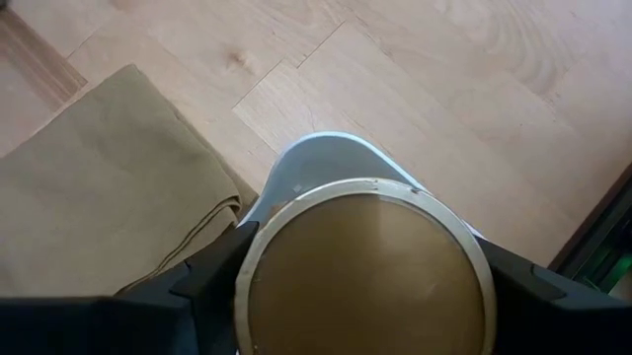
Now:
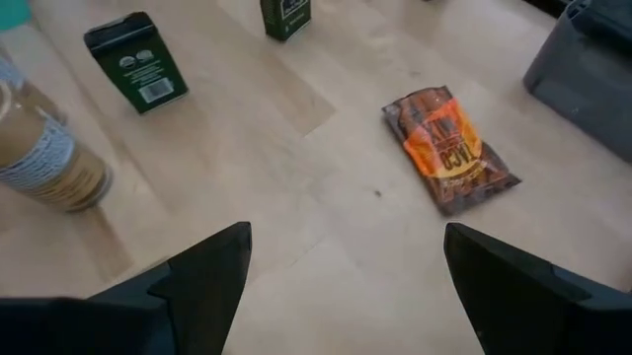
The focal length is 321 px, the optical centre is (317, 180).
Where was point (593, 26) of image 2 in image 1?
out of view
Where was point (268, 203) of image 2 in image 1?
out of view
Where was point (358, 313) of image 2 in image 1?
[392, 112]
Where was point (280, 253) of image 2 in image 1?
[285, 52]
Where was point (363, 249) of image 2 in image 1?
[392, 38]
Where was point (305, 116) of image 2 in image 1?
out of view
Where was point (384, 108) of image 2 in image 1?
out of view
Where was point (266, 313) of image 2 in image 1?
[277, 124]
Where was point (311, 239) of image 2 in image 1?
[323, 30]
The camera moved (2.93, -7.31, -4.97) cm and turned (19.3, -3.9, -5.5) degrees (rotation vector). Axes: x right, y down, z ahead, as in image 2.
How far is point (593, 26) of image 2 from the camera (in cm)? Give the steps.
Match in image 1: out of view, so can't triangulate
Depth ~ 31.1 cm
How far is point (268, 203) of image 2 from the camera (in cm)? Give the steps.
Match in image 1: out of view, so can't triangulate
Depth ~ 29.0 cm
